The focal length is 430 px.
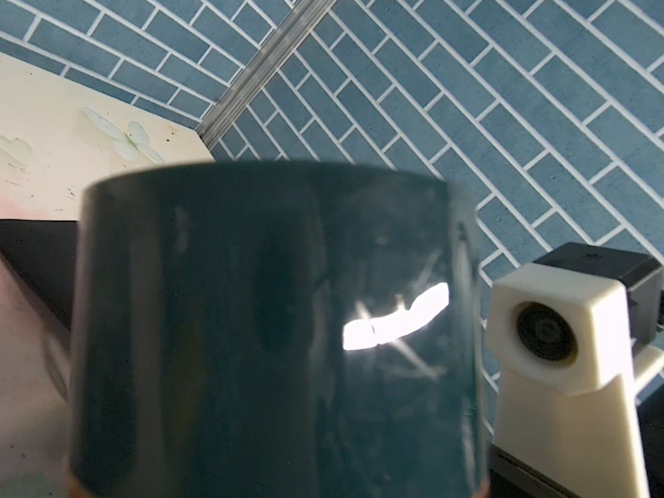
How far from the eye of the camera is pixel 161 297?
2.10 inches

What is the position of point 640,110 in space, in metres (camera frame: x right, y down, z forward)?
(0.373, -0.163, 0.590)

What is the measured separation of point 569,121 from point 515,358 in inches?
21.99

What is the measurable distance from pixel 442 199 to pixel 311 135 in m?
0.692

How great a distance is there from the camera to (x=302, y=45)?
73.1cm

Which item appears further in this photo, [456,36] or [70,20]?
[456,36]

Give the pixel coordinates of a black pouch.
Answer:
(30, 262)

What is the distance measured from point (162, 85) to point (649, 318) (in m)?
0.674

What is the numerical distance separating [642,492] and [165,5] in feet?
2.059

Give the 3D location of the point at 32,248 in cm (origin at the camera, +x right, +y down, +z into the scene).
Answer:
(-21.5, 0.0, 27.6)

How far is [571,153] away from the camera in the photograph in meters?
0.615

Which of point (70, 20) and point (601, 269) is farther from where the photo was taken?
point (70, 20)

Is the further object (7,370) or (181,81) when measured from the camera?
(181,81)

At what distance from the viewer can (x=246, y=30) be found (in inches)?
26.72

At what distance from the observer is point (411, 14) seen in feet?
2.220

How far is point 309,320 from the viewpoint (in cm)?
5.4

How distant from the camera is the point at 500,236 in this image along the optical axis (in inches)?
25.40

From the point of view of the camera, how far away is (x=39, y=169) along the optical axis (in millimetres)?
341

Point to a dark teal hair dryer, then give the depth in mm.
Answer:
(272, 328), 53 mm
